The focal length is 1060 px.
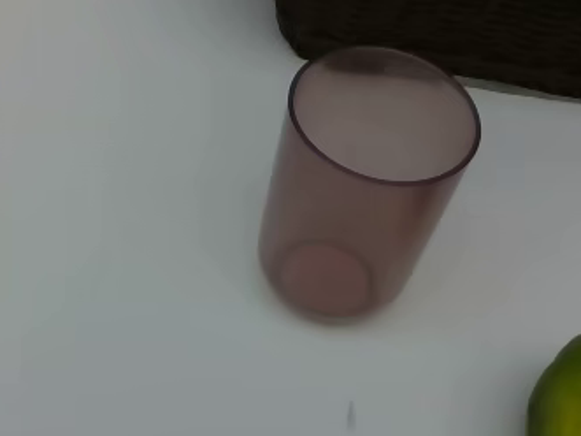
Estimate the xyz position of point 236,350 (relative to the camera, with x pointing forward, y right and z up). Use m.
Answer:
(0.421, -0.021, -0.053)

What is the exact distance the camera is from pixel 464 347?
0.44 m

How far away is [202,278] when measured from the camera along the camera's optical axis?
0.44m

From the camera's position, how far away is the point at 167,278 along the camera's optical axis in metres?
0.44

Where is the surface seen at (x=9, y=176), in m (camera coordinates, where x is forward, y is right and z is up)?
(0.457, -0.122, 0.018)

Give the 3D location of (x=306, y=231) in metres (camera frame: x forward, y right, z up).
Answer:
(0.392, 0.006, -0.005)

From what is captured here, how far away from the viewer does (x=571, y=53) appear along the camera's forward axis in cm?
52.1

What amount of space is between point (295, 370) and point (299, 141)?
10.2cm

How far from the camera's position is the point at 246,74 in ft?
1.71

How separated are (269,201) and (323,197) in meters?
0.05

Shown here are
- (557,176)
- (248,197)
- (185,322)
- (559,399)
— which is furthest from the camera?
(557,176)

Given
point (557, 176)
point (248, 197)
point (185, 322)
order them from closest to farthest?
point (185, 322) < point (248, 197) < point (557, 176)

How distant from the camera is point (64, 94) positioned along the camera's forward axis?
19.42 inches

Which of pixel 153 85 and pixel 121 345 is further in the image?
pixel 153 85

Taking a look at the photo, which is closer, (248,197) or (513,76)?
(248,197)

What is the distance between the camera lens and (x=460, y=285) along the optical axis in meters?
0.46

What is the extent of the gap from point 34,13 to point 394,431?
27.1 centimetres

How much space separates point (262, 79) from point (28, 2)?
0.12 m

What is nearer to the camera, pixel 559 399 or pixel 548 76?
pixel 559 399

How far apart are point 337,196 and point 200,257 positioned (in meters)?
0.10

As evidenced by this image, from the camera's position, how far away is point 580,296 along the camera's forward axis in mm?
471

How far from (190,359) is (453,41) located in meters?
0.21

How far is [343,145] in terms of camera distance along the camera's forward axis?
16.36 inches
